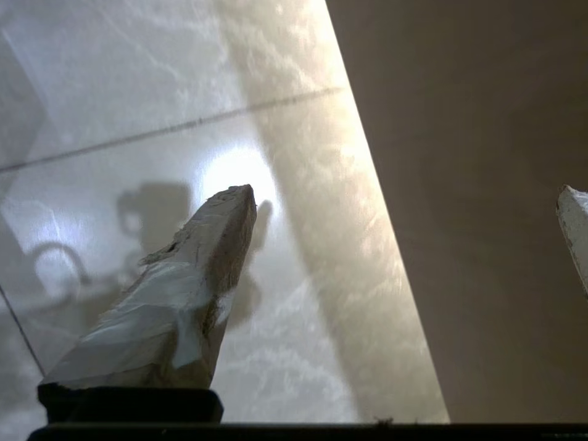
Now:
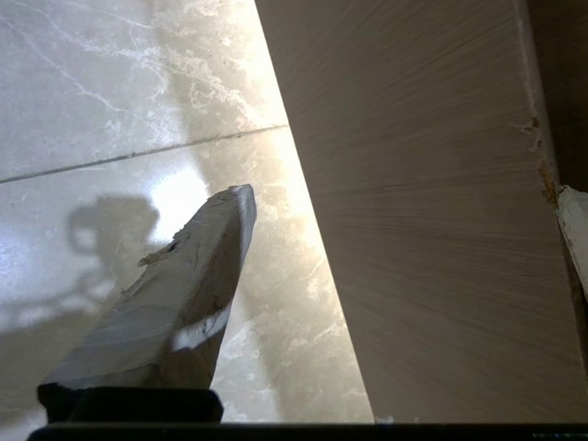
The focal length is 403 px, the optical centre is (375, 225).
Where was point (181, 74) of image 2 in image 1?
[239, 42]
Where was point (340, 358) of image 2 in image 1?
[393, 312]
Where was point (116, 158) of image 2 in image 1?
[186, 124]
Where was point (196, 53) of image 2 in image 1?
[252, 21]
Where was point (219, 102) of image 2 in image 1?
[274, 68]
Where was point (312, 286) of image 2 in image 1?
[366, 244]
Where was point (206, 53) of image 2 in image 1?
[260, 21]
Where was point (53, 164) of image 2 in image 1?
[133, 132]
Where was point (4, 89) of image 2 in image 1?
[89, 64]
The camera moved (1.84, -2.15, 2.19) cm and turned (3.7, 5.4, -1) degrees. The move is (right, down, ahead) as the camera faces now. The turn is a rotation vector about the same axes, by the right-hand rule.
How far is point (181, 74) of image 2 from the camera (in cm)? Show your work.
In image 1: (239, 42)
Lens distortion: small
Without the rotation = (239, 42) rotated by (-3.7, -5.4, 1) degrees = (203, 64)
Parallax in x = 203 - 181 = 22 px
Pixels from centre = 203 - 375 = -172 px
Depth = (focal length × move right - pixels from centre × move ahead) / parallax = (403 × 1.84 - (-172) × 2.19) / 22 = (741.52 - (-376.68)) / 22 = 1118.2 / 22 = 50.8 cm
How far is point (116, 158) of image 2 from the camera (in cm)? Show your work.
In image 1: (186, 124)
Lens distortion: small
Without the rotation = (186, 124) rotated by (-3.7, -5.4, 1) degrees = (142, 143)
Parallax in x = 142 - 116 = 26 px
Pixels from centre = 142 - 375 = -233 px
Depth = (focal length × move right - pixels from centre × move ahead) / parallax = (403 × 1.84 - (-233) × 2.19) / 26 = (741.52 - (-510.27)) / 26 = 1251.79 / 26 = 48.1 cm
